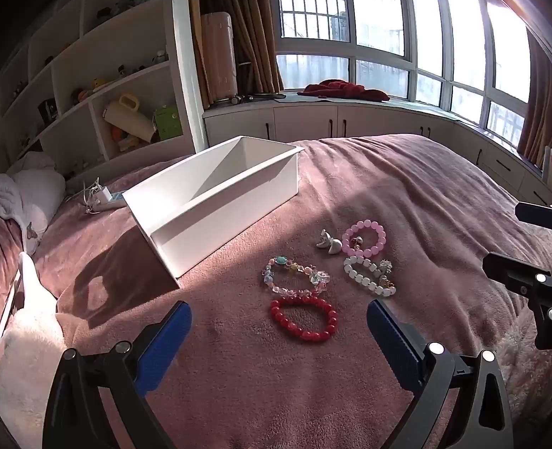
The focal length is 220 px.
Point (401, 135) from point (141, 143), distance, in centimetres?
About 100.5 cm
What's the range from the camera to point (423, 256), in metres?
About 0.269 m
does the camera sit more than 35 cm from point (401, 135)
Yes
